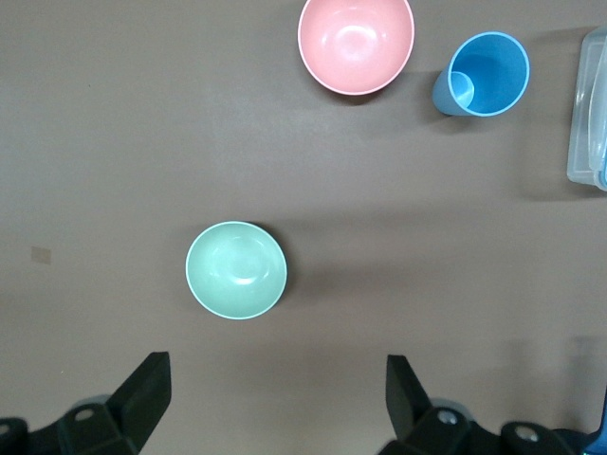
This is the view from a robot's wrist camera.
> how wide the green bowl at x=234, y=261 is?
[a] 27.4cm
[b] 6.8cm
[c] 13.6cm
[c]
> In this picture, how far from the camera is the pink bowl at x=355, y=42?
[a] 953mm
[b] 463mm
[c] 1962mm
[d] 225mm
[b]
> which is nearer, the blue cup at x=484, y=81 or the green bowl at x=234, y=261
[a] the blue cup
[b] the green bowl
[a]
